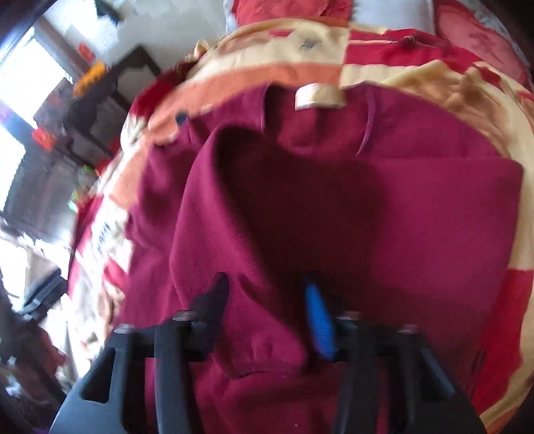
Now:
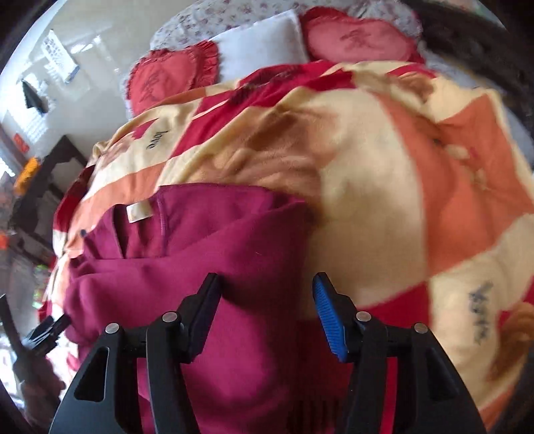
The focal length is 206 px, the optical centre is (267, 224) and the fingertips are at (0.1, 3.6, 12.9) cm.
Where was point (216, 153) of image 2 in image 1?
[423, 82]
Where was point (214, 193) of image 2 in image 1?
[445, 117]
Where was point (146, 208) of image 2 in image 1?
[338, 96]
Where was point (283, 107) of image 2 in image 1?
[470, 78]
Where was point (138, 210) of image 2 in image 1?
[328, 95]
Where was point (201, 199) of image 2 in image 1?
[429, 115]
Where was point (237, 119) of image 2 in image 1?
[434, 64]
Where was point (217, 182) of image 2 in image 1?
[444, 109]
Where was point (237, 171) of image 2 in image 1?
[457, 110]
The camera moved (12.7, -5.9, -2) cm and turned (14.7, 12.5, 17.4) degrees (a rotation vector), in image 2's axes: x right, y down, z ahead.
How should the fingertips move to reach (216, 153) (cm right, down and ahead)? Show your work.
In image 1: (423, 82)
Lens distortion: too large to triangulate
Depth: about 19.6 cm
Right of the camera: about -5.2 cm
Down from the camera: about -7.2 cm
Offset = (right, down, depth) - fingertips = (-5.2, -7.2, 19.6) - (0.1, 3.6, 12.9) = (-5.3, -10.8, 6.7) cm
Is that point where the fingertips would close? no
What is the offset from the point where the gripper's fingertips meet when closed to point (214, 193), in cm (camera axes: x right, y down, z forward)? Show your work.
In image 1: (445, 117)
Lens distortion: too large to triangulate
Depth: about 16.1 cm
Right of the camera: about -4.3 cm
Down from the camera: about -2.5 cm
Offset = (right, down, depth) - fingertips = (-4.3, -2.5, 16.1) - (0.1, 3.6, 12.9) = (-4.4, -6.1, 3.2) cm
Is that point where the fingertips would close? no
